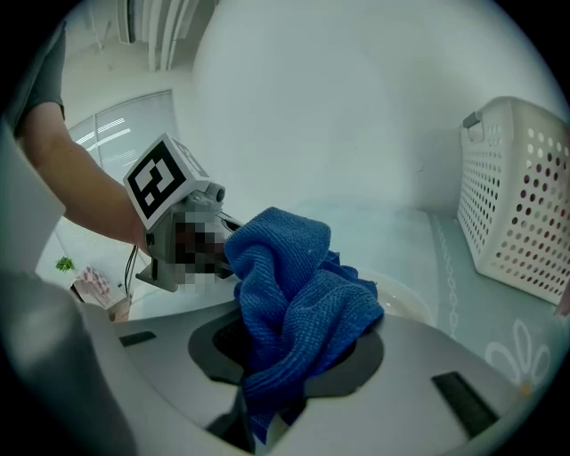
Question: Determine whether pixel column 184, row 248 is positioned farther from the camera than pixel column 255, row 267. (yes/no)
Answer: yes

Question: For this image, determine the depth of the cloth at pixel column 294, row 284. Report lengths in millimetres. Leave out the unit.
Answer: 73

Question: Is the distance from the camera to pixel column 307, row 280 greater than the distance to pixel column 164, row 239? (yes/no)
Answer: no

